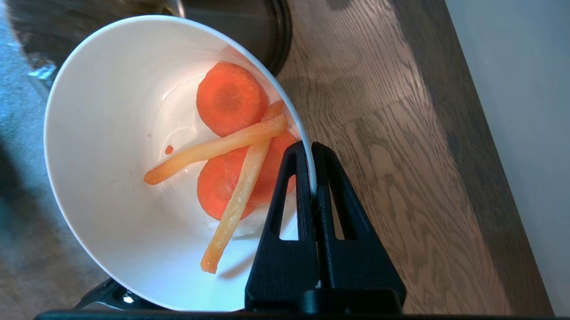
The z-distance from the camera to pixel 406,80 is 49 cm.
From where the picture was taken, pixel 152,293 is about 14 cm away.
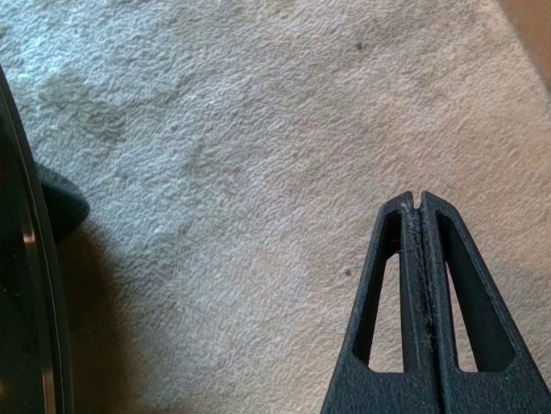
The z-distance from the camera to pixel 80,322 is 69 cm.
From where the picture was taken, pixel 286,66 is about 69 cm away.
